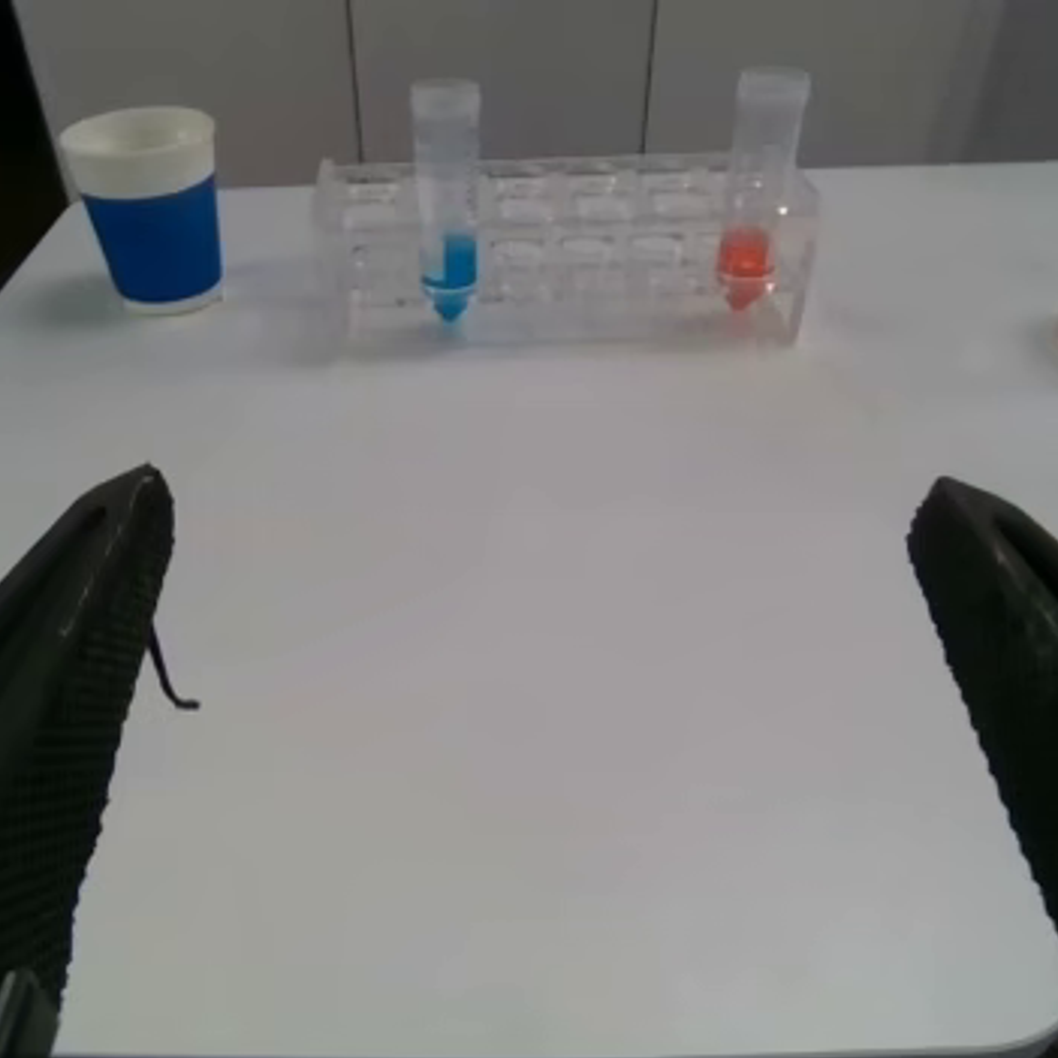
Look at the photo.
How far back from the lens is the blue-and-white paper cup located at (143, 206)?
Approximately 48.5 centimetres.
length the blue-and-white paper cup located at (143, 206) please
It's about 10.6 centimetres long.
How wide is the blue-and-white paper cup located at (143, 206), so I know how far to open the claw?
About 6.3 centimetres across.
